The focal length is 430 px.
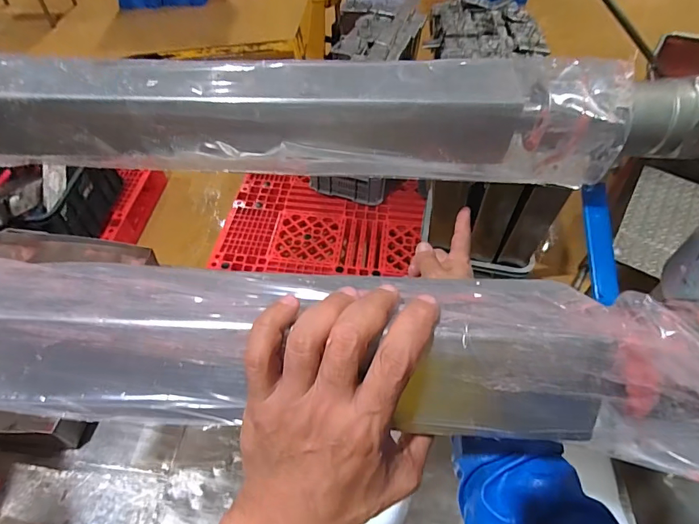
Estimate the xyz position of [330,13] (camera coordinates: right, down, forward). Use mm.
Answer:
(-105, -1347, 2311)

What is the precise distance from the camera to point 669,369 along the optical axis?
25.5 cm

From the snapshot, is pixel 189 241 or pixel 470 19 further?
pixel 189 241

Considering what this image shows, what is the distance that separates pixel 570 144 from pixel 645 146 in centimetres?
9.1

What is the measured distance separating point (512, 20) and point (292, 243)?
1.15m

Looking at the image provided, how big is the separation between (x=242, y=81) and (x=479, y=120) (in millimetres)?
243

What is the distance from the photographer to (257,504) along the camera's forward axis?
0.25 m

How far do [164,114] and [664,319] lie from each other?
0.45 metres

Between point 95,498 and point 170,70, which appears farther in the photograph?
point 95,498

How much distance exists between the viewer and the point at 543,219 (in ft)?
3.97

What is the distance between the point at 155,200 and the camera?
1.96 m

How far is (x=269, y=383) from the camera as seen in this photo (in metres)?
0.24

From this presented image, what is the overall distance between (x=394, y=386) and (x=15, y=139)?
50.6 cm

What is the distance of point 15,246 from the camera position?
93.1 centimetres

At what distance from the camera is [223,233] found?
5.722ft

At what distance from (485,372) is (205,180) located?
202.1 cm

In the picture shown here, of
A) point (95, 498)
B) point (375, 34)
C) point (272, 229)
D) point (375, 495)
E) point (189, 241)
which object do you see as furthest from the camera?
point (189, 241)

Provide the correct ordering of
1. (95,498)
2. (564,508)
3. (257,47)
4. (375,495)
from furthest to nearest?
1. (257,47)
2. (95,498)
3. (564,508)
4. (375,495)

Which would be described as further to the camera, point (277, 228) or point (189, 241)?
point (189, 241)

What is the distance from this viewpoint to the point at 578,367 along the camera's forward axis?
0.819 ft

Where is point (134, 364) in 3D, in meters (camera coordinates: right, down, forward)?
(-0.136, 0.064, 0.264)

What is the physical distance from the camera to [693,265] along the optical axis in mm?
437

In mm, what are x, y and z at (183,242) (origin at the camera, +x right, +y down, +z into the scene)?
(-767, -89, 1935)
